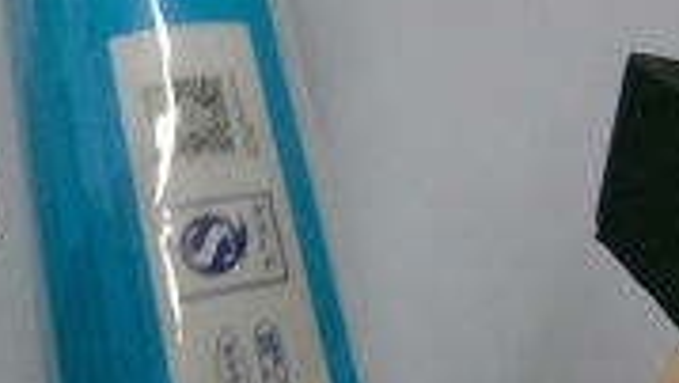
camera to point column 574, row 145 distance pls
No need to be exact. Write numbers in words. Eight inches.
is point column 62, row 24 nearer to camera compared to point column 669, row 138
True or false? False.
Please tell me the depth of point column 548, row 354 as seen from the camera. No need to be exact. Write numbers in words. Eight inches.
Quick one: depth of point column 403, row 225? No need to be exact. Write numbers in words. Eight inches.
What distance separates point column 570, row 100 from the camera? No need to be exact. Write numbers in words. Eight inches.
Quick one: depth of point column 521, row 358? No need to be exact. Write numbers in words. Eight inches.
